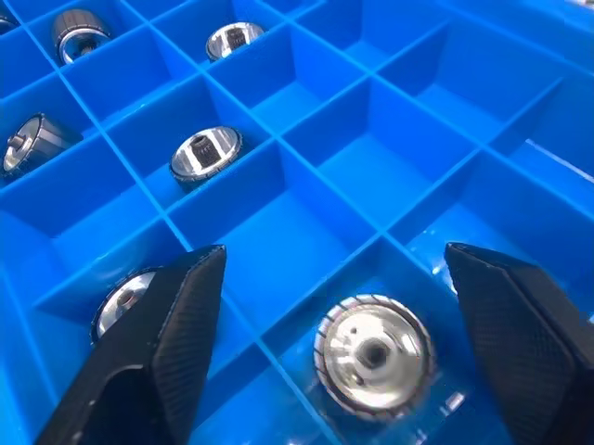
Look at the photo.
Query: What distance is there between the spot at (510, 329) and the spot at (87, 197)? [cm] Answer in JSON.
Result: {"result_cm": 16.9}
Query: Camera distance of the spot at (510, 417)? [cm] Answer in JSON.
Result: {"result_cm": 7.2}
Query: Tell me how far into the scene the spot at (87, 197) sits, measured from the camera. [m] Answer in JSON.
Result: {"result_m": 0.164}
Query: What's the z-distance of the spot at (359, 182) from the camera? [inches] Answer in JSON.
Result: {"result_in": 6.3}
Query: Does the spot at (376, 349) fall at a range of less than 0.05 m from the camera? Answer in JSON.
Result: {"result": false}
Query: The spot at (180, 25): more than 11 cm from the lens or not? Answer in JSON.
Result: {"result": true}
